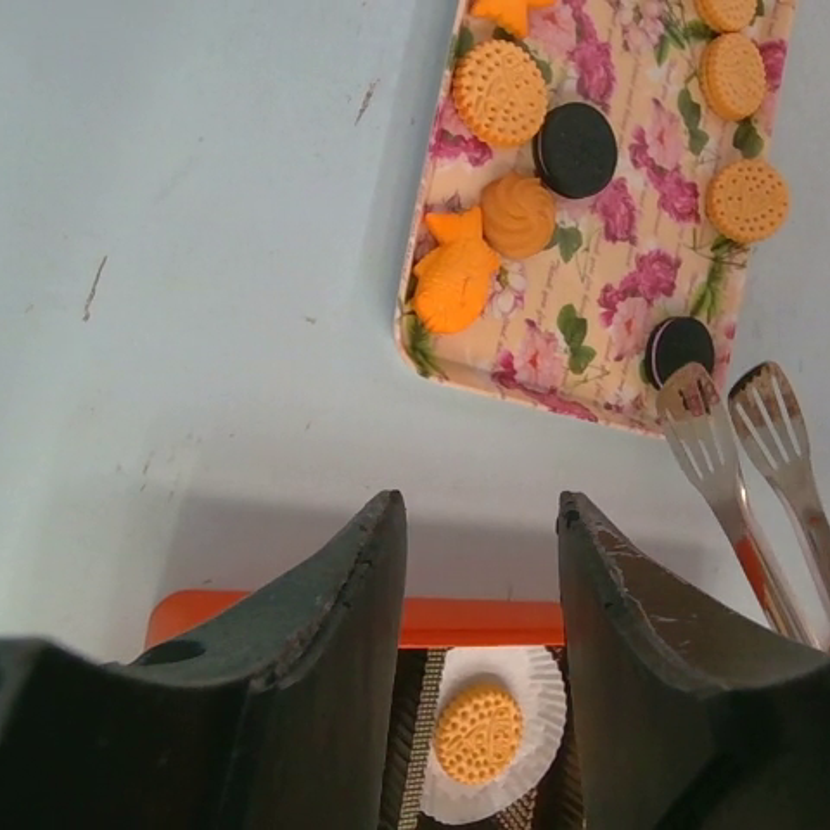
> Which way must the floral tray near (633,267) move to reach the orange cookie near (497,76), left or right?
Options: right | left
left
> If the gripper moves to the left, does it get farther from the black cookie near (573,146)?
Options: No | Yes
Yes
> quick one: in the image, would the orange cookie near (497,76) go down or up to get to the floral tray near (633,267)?
Options: up | down
down
